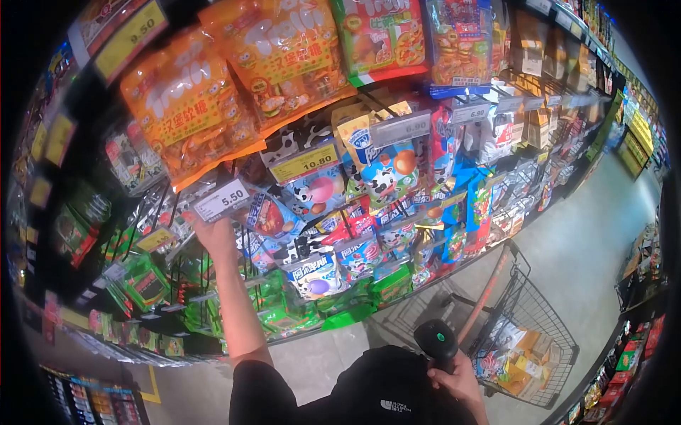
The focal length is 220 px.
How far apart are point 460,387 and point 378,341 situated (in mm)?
1083

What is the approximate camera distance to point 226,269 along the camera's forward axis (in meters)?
0.328

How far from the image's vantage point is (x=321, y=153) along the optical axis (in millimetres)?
287

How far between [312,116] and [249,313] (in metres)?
0.429

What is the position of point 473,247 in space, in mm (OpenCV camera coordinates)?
(691, 118, 997)

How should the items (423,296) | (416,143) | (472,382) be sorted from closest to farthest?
(472,382), (416,143), (423,296)

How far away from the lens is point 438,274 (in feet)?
3.954

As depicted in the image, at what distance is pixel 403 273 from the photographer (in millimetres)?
1074

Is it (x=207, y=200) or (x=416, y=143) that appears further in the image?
(x=416, y=143)

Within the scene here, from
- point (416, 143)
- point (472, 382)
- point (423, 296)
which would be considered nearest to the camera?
point (472, 382)

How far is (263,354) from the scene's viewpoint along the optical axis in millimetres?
377

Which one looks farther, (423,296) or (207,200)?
(423,296)

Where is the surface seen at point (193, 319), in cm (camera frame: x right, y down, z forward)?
(-73.8, 46.9, 82.9)

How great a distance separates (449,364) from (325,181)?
1.456 feet

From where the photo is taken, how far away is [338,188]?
1.640 feet

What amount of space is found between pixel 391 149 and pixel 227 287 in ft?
1.357

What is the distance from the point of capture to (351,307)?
43.37 inches

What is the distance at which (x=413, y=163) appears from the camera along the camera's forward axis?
17.76 inches

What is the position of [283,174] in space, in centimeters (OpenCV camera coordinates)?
(-8.2, -7.2, 29.6)

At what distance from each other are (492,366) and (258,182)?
3.670ft

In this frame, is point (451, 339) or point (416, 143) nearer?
point (451, 339)

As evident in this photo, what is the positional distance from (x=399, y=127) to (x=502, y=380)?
1.051 meters

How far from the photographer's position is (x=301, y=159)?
0.286 meters
